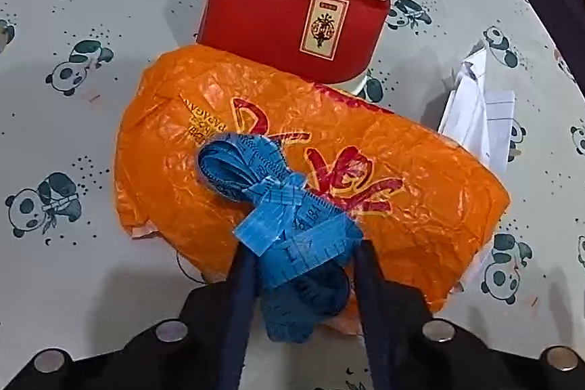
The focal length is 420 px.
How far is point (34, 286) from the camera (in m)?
0.133
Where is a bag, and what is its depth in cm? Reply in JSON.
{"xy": [420, 197], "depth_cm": 13.8}
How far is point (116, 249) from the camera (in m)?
0.149
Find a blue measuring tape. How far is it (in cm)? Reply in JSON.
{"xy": [303, 240], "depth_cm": 11.2}
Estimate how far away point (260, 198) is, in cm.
11.9
